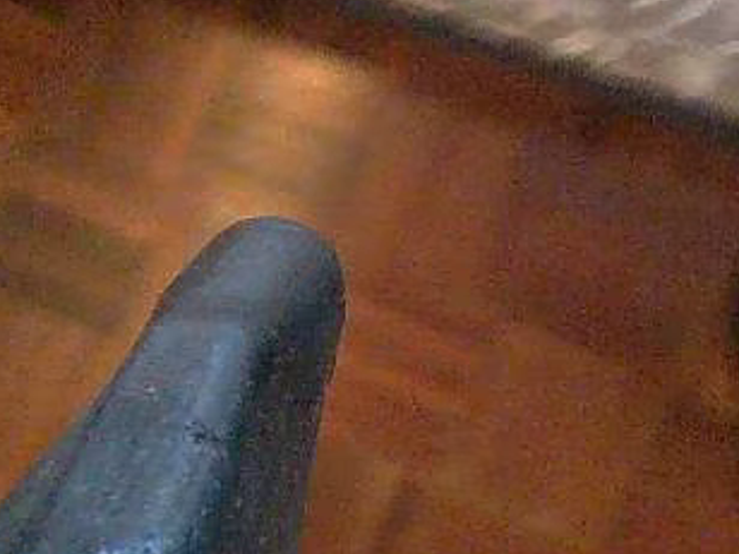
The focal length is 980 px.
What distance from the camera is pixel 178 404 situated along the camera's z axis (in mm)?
69

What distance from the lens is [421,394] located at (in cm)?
68.3

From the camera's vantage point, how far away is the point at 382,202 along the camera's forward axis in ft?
2.248

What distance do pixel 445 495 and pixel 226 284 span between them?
0.619 m

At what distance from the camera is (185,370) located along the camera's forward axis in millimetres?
72

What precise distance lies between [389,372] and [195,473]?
0.626 meters

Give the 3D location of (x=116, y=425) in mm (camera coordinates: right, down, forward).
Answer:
(-16, 10, 67)

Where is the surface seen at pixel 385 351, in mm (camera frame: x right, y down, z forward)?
(12, 52, 687)

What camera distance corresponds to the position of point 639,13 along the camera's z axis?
0.349 metres

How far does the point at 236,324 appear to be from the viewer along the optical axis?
0.078 m

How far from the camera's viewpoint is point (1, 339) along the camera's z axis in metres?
0.755

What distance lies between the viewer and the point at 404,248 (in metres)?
0.683

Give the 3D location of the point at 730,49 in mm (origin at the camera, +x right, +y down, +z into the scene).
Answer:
(136, -86, 345)

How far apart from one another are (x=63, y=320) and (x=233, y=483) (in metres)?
0.704

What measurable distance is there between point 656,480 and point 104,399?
63.5 centimetres

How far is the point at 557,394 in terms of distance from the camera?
0.663m
